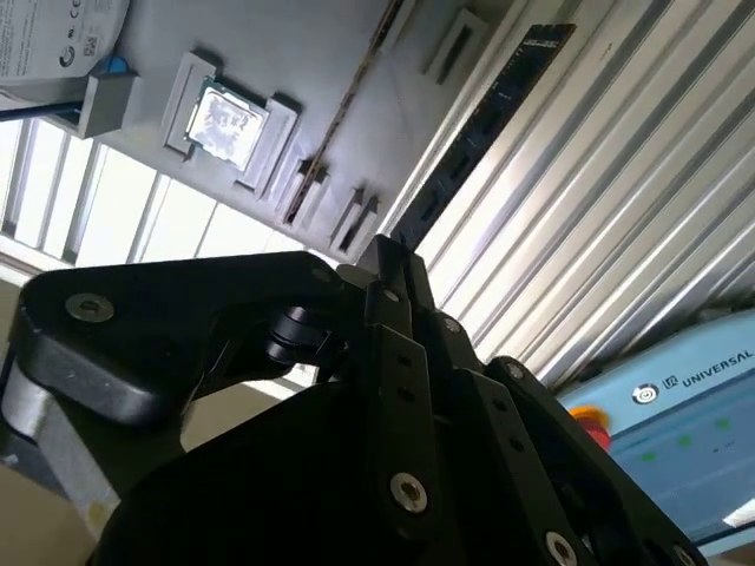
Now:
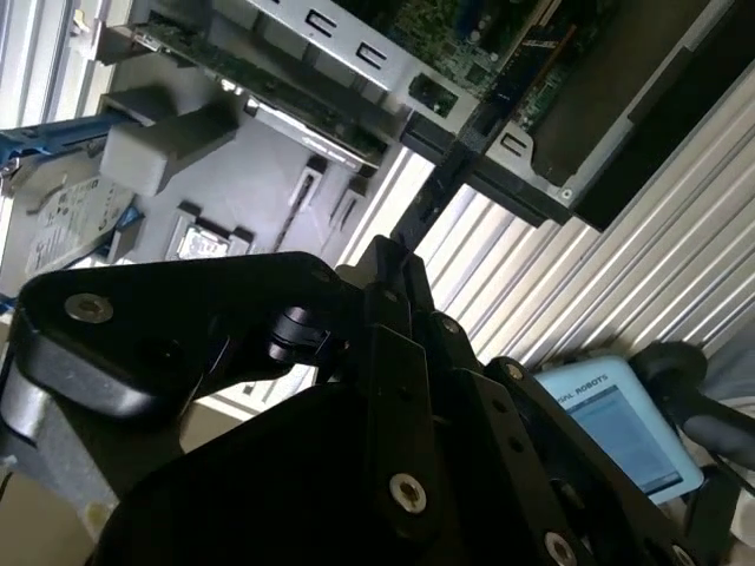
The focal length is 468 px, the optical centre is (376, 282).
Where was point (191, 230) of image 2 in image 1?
[209, 91]
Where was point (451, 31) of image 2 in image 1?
out of view
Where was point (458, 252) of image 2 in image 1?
[598, 141]
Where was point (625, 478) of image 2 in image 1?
on the gripper
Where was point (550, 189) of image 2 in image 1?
out of view
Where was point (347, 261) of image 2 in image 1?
[436, 152]
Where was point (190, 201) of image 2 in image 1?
[207, 46]
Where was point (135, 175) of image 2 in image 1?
out of view
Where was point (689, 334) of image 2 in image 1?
out of view
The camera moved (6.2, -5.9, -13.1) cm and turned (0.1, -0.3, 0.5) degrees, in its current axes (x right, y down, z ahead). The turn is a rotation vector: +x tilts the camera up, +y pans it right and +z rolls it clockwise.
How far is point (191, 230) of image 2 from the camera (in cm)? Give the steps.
In image 1: (209, 91)
Lens distortion: small
With the camera's turn undone = (209, 91) rotated by (-0.1, 0.3, -0.5) degrees = (210, 94)
Disparity in y = 94 - 230 = -136 px
Pixels from centre = 94 - 282 = -188 px
Depth = (focal length × move down - pixels from centre × move ahead) / disparity = (468 × (-5.9) - (-188) × (-13.1)) / (-136) = (-2761.2 - 2462.8) / (-136) = -5224 / (-136) = 38.4 cm
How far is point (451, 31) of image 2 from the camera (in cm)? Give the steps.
In image 1: out of view, so can't triangulate
Depth by eye ≈ 31.4 cm
